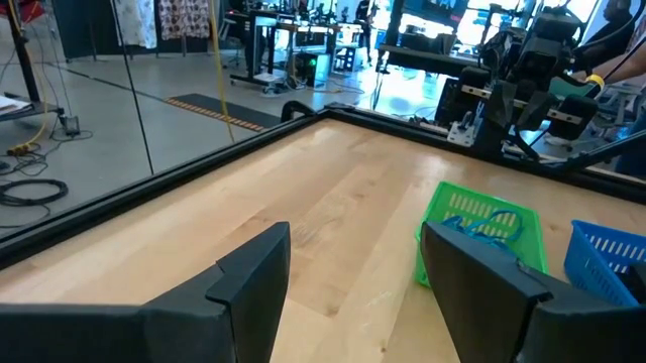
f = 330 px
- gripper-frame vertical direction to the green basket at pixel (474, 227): down
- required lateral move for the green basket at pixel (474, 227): right
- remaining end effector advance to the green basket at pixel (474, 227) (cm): 25.4
